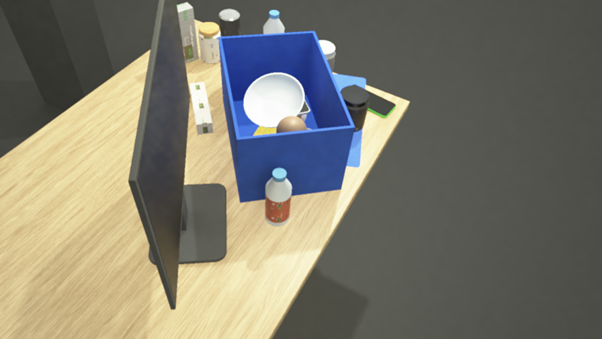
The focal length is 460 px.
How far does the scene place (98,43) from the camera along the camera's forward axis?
2.02 metres

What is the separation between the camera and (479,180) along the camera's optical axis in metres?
2.17

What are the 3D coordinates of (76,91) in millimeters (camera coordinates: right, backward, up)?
(-1019, -2083, 352)

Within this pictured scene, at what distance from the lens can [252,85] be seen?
3.778ft

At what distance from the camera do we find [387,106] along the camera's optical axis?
4.565ft

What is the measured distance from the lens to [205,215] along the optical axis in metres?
1.08

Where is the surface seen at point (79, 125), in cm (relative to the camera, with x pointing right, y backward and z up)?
(-60.8, -126.1, 12.1)

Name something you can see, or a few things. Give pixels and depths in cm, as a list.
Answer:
- can (229, 23): 144.6 cm
- monitor (168, 165): 76.5 cm
- box (201, 108): 128.2 cm
- bottle (277, 198): 100.8 cm

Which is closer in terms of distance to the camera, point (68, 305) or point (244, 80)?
point (68, 305)

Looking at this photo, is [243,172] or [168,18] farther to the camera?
[243,172]

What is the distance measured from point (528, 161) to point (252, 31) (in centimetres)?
174.1

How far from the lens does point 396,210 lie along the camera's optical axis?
2016mm

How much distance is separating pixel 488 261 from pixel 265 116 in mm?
1234

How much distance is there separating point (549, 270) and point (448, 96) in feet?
3.57

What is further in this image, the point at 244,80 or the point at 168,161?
the point at 244,80

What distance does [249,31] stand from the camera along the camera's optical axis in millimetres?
2844

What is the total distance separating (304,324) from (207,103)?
0.87 meters

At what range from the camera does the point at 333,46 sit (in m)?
1.32
